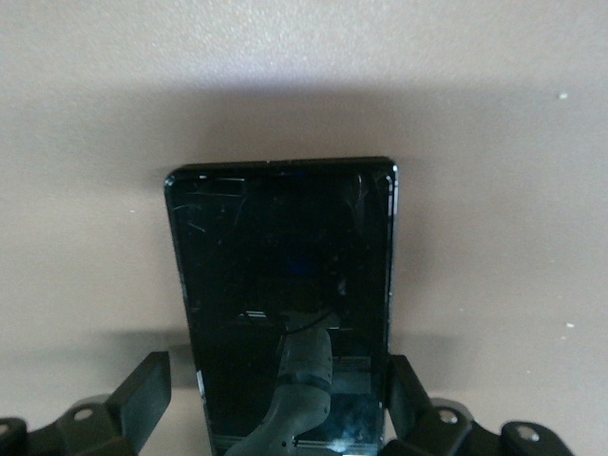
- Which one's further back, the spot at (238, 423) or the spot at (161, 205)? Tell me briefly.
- Looks like the spot at (238, 423).
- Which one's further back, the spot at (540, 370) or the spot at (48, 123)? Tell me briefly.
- Looks like the spot at (540, 370).
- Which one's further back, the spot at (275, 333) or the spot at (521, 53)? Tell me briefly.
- Looks like the spot at (275, 333).
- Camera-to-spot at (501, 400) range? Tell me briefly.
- The camera is 154 millimetres from the spot at (501, 400).
